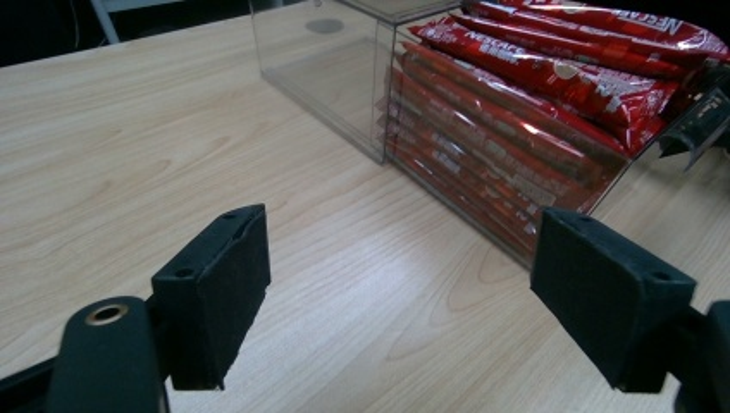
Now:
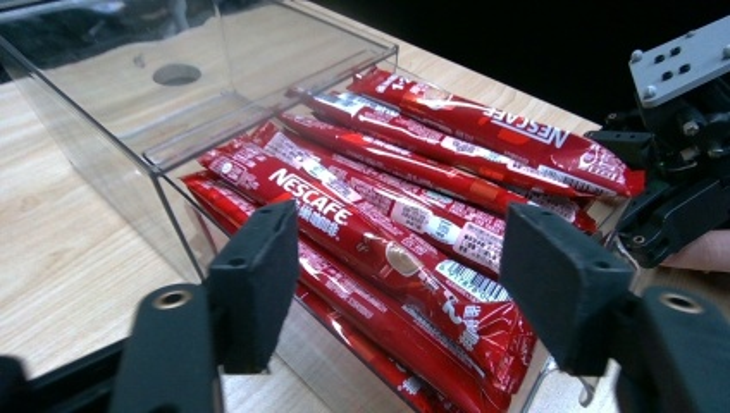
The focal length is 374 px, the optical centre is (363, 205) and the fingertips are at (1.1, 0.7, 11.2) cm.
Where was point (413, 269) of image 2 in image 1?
[573, 73]
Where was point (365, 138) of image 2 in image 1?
[520, 26]
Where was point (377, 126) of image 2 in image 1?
[529, 20]
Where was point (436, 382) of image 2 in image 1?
[585, 133]
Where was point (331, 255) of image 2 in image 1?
[508, 79]
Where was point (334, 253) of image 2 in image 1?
[511, 77]
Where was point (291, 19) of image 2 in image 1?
out of view
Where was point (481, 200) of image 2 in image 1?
[610, 60]
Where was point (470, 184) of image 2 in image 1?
[603, 50]
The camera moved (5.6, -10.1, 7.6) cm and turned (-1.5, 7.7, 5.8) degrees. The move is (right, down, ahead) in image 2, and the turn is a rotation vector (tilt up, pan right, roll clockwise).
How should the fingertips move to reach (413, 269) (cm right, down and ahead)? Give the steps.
Same point in image 1: (573, 73)
Lens distortion: small
Corrected for the turn = (573, 73) rotated by (1.5, -7.7, -5.8) degrees = (499, 53)
Parallax in y = 53 - 269 = -216 px
Pixels from centre = 53 - 205 = -152 px
Depth = (focal length * move down - pixels from centre * move ahead) / parallax = (374 * (-10.1) - (-152) * 7.6) / (-216) = (-3777.4 - (-1155.2)) / (-216) = -2622.2 / (-216) = 12.1 cm
Right of the camera = (x - centre x) * depth / focal length = (413 - 363) * 12.1 / 374 = 1.6 cm
Down from the camera = (y - centre y) * depth / focal length = (269 - 205) * 12.1 / 374 = 2.1 cm
From the fingertips = (right, down, depth) - fingertips = (1.6, 2.1, 12.1) - (1.1, 0.7, 11.2) = (0.5, 1.4, 0.9) cm
Would the fingertips close on that exact spot? maybe
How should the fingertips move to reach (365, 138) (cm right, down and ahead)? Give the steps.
Same point in image 1: (520, 26)
Lens distortion: small
Corrected for the turn = (520, 26) rotated by (1.5, -7.7, -5.8) degrees = (447, 10)
Parallax in y = 10 - 138 = -128 px
Pixels from centre = 10 - 205 = -195 px
Depth = (focal length * move down - pixels from centre * move ahead) / parallax = (374 * (-10.1) - (-195) * 7.6) / (-128) = (-3777.4 - (-1482)) / (-128) = -2295.4 / (-128) = 17.9 cm
Right of the camera = (x - centre x) * depth / focal length = (365 - 363) * 17.9 / 374 = 0.1 cm
Down from the camera = (y - centre y) * depth / focal length = (138 - 205) * 17.9 / 374 = -3.2 cm
From the fingertips = (right, down, depth) - fingertips = (0.1, -3.2, 17.9) - (1.1, 0.7, 11.2) = (-1.0, -3.9, 6.7) cm
Would the fingertips close on that exact spot? no
